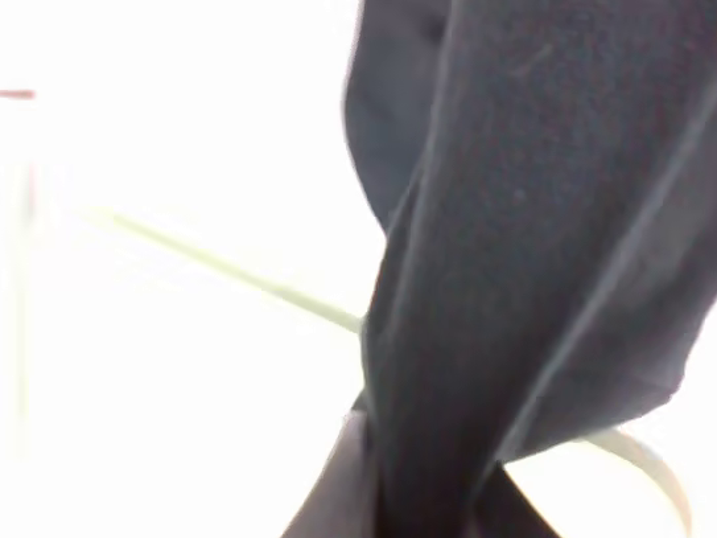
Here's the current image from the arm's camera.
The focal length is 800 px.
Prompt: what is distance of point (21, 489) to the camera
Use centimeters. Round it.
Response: 59 centimeters from the camera.

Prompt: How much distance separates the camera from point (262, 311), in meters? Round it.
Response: Depth: 0.45 meters.

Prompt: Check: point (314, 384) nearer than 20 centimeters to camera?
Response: no

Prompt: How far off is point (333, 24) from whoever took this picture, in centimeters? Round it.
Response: 39 centimeters or so.

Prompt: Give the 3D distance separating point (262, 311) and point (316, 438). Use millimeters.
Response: About 76 millimeters, straight-line.

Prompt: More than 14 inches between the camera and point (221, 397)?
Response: yes

